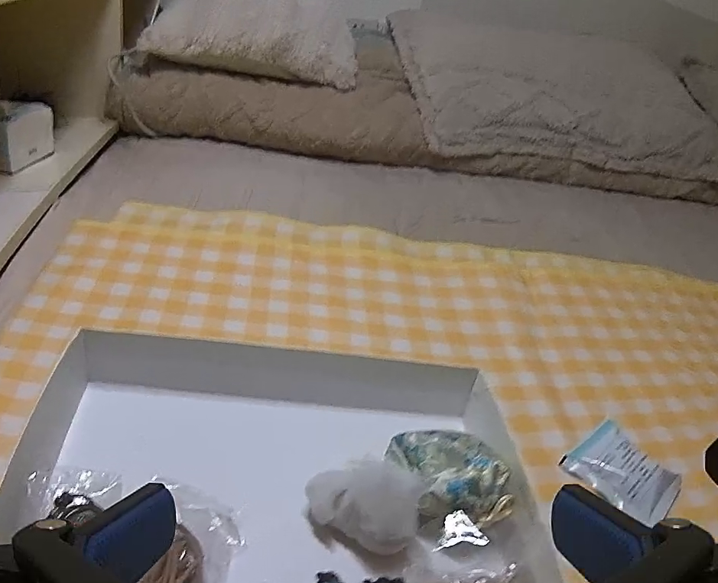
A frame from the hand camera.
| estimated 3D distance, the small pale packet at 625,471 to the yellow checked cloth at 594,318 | 25.6cm |
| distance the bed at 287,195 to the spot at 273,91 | 25.4cm |
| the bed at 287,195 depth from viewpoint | 78.1cm |
